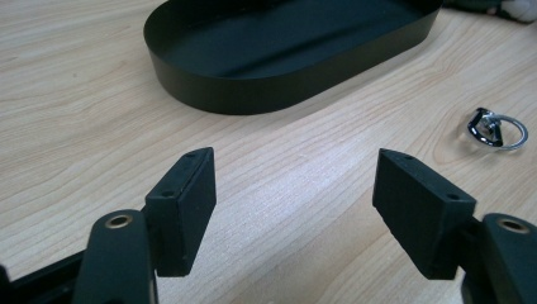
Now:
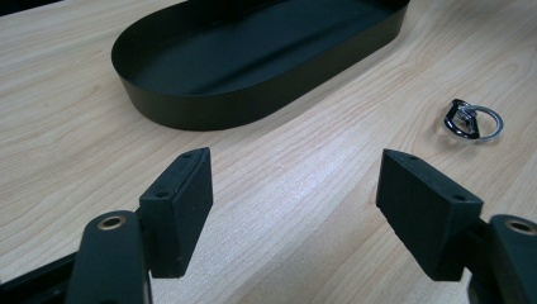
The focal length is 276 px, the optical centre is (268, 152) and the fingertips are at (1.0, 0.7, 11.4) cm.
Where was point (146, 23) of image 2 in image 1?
[177, 3]
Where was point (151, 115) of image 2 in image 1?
[177, 95]
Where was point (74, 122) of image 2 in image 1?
[101, 94]
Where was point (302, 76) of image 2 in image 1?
[329, 70]
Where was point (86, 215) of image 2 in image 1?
[112, 185]
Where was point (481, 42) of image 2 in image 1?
[511, 52]
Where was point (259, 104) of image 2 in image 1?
[283, 94]
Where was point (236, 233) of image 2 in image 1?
[256, 216]
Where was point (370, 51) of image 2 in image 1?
[397, 51]
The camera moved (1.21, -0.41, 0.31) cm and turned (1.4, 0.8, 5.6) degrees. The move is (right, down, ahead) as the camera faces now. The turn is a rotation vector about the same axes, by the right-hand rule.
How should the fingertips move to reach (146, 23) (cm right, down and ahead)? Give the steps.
Same point in image 1: (177, 3)
Lens distortion: small, but there's too little parallax to triangulate reliably
Depth by eye ≈ 24.2 cm
Right of the camera ≈ -10.9 cm
Down from the camera ≈ -11.4 cm
Offset = (right, down, depth) - fingertips = (-10.9, -11.4, 24.2) - (1.0, 0.7, 11.4) = (-11.9, -12.1, 12.8) cm
Would the fingertips close on that exact spot? no
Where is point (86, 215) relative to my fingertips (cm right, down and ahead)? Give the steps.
Same point in image 1: (112, 185)
Lens distortion: small
Without the rotation = (112, 185) rotated by (-1.4, -0.8, -5.6) degrees = (111, 208)
Parallax in x = 111 - 86 = 25 px
Pixels from centre = 111 - 268 = -157 px
Depth = (focal length · move right - pixels from centre · move ahead) / parallax = (276 · 1.21 - (-157) · 0.31) / 25 = (333.96 - (-48.67)) / 25 = 382.63 / 25 = 15.3 cm
Right of the camera ≈ -10.2 cm
Down from the camera ≈ 3.6 cm
Offset = (right, down, depth) - fingertips = (-10.2, 3.6, 15.3) - (1.0, 0.7, 11.4) = (-11.2, 2.9, 3.9) cm
Would the fingertips close on that exact spot? no
